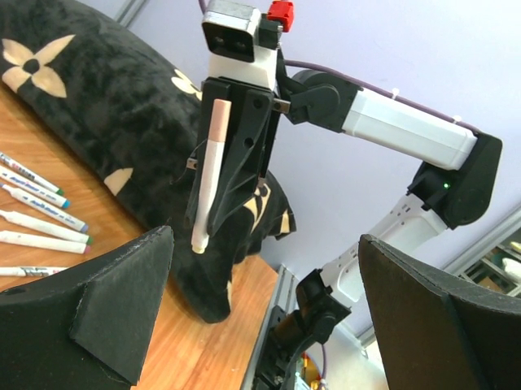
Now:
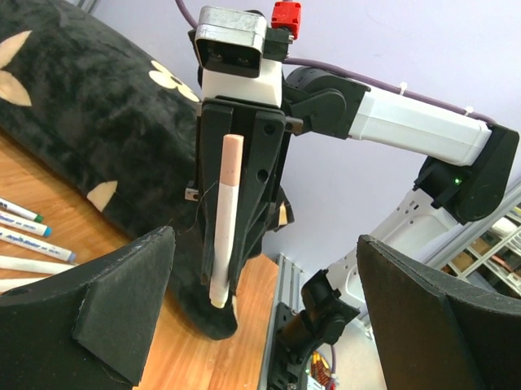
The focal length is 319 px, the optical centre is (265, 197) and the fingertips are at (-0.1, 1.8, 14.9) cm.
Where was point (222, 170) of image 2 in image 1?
[210, 128]
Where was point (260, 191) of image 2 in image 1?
[245, 154]
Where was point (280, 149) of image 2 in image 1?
[268, 125]
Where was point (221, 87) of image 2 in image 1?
[223, 69]
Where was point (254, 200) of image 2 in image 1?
[239, 161]
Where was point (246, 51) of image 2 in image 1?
[241, 35]
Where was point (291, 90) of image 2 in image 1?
[291, 82]
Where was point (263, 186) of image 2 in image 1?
[248, 151]
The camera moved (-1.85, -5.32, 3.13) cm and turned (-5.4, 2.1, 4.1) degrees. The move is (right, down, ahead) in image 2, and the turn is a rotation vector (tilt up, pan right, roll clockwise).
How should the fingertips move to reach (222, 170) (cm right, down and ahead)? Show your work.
In image 1: (210, 128)
Lens distortion: small
Corrected for the turn = (210, 128) rotated by (5.4, -2.1, -4.1) degrees = (190, 100)
Disparity in y = 100 - 170 = -70 px
Pixels from centre = 100 - 197 = -97 px
Depth = (focal length * move down - pixels from centre * move ahead) / disparity = (319 * (-5.32) - (-97) * 3.13) / (-70) = (-1697.08 - (-303.61)) / (-70) = -1393.47 / (-70) = 19.9 cm
Right of the camera = (x - centre x) * depth / focal length = (222 - 265) * 19.9 / 319 = -2.7 cm
Down from the camera = (y - centre y) * depth / focal length = (170 - 197) * 19.9 / 319 = -1.7 cm
From the fingertips = (right, down, depth) - fingertips = (-2.7, -1.7, 19.9) - (-0.1, 1.8, 14.9) = (-2.6, -3.5, 5.0) cm
Between the fingers? no
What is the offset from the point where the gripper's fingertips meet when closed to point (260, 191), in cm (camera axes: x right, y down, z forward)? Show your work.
In image 1: (245, 154)
Lens distortion: small
Corrected for the turn = (245, 154) rotated by (5.4, -2.1, -4.1) degrees = (229, 125)
Disparity in y = 125 - 191 = -66 px
Pixels from centre = 125 - 197 = -72 px
Depth = (focal length * move down - pixels from centre * move ahead) / disparity = (319 * (-5.32) - (-72) * 3.13) / (-66) = (-1697.08 - (-225.36)) / (-66) = -1471.72 / (-66) = 22.3 cm
Right of the camera = (x - centre x) * depth / focal length = (260 - 265) * 22.3 / 319 = -0.3 cm
Down from the camera = (y - centre y) * depth / focal length = (191 - 197) * 22.3 / 319 = -0.4 cm
From the fingertips = (right, down, depth) - fingertips = (-0.3, -0.4, 22.3) - (-0.1, 1.8, 14.9) = (-0.2, -2.2, 7.4) cm
Between the fingers? no
